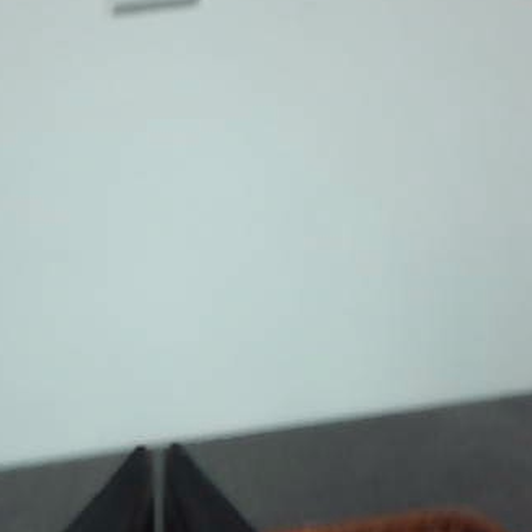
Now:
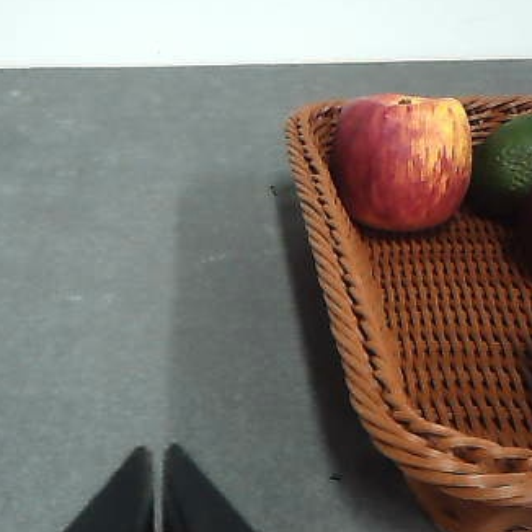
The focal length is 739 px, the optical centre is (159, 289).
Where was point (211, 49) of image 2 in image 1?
[147, 434]
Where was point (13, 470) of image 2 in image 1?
out of view
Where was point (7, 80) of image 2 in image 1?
out of view
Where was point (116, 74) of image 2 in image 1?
[68, 467]
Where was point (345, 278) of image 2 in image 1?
out of view
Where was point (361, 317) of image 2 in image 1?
out of view
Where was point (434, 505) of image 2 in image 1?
out of view
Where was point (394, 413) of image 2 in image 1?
out of view
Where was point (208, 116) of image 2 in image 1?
hidden
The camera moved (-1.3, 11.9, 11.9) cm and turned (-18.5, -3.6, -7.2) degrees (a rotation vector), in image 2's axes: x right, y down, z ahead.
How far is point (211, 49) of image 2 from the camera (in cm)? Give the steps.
Same point in image 1: (147, 434)
Lens distortion: small
Without the rotation = (147, 434) rotated by (18.5, 3.6, 7.2) degrees = (191, 194)
Parallax in y = 194 - 49 = 145 px
Pixels from centre = 194 - 289 = -95 px
Depth = (focal length * move down - pixels from centre * move ahead) / parallax = (739 * 11.9 - (-95) * 11.9) / 145 = (8794.1 - (-1130.5)) / 145 = 9924.6 / 145 = 68.4 cm
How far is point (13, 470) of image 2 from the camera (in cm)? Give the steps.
Same point in image 1: out of view, so can't triangulate
Depth by eye ≈ 27.6 cm
